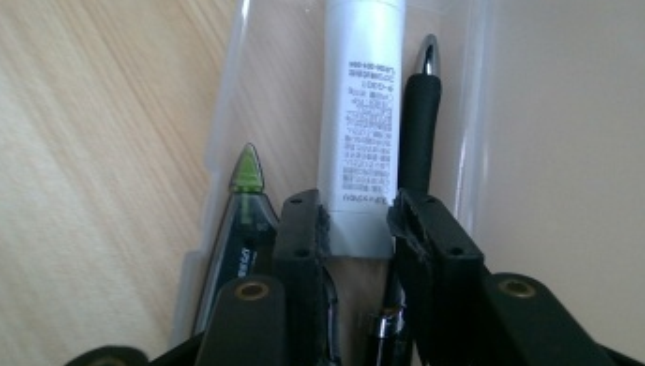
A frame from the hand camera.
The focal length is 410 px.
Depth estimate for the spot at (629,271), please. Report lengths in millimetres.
Somewhere near 148 millimetres.
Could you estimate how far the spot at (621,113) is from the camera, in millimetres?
Approximately 158 millimetres.
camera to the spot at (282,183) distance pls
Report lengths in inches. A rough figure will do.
Somewhere near 5 inches.
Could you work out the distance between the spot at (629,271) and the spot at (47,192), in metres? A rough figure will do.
It's about 0.20 metres.
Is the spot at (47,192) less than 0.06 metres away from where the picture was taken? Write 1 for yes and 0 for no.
0
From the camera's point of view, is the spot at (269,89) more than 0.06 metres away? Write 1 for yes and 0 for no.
1
